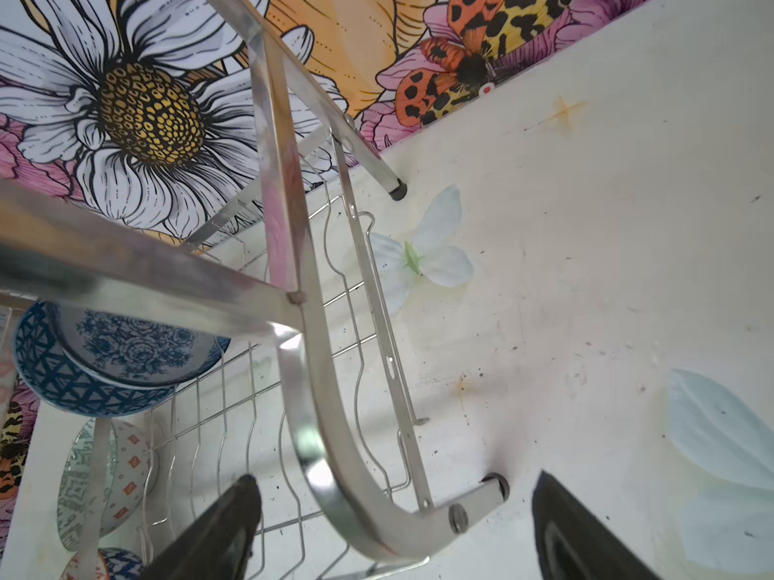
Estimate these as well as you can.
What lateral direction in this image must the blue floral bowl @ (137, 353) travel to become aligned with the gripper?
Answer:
Right
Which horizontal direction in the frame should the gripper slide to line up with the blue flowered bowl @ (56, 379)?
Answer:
Left
